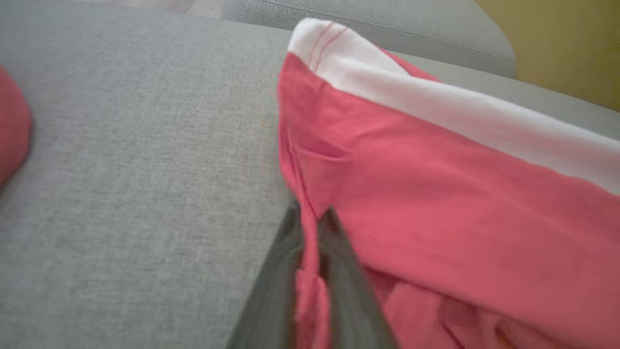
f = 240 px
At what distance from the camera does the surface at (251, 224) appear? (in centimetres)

10 centimetres

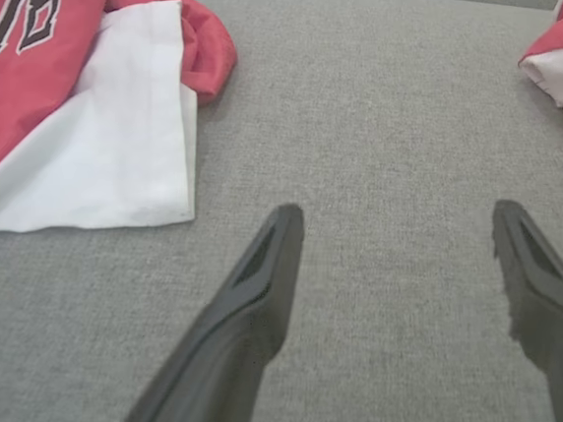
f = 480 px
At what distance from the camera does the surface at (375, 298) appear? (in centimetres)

18 centimetres

